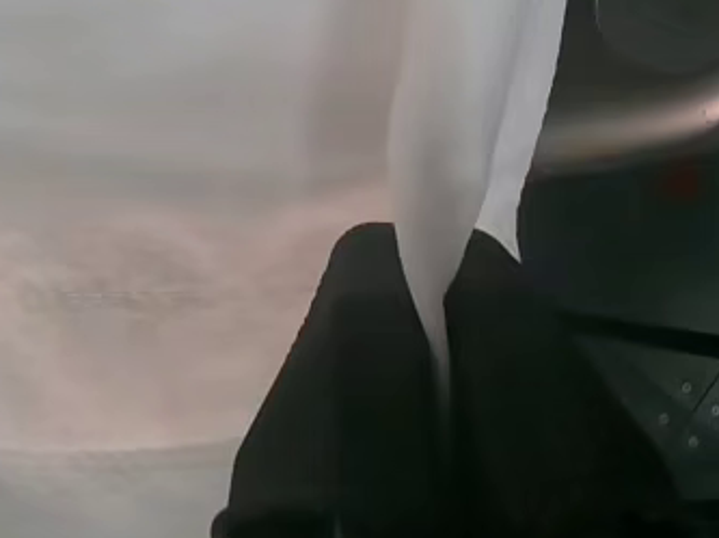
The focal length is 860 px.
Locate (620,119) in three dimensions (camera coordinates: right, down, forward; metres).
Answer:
(0.094, -0.054, 0.307)

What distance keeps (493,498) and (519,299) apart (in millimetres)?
18

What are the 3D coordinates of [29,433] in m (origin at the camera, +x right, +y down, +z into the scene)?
(-0.047, 0.023, 0.123)

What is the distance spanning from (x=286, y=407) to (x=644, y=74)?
0.874ft

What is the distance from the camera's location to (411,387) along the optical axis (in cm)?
6.7

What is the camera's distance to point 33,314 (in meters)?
0.12

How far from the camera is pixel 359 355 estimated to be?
6.9 cm

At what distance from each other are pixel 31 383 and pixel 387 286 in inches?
2.75

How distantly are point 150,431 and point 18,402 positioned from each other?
0.81 inches

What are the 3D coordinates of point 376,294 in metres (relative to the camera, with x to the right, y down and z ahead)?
(0.001, 0.002, 0.074)

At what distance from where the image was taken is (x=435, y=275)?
77 mm

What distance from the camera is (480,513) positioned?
6.3 cm

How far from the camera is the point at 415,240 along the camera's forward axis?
0.08 meters

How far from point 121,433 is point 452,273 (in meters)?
0.06

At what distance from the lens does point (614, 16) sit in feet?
0.99

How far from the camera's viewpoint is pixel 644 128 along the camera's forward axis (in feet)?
1.00

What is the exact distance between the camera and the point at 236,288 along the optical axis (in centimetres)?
11.8
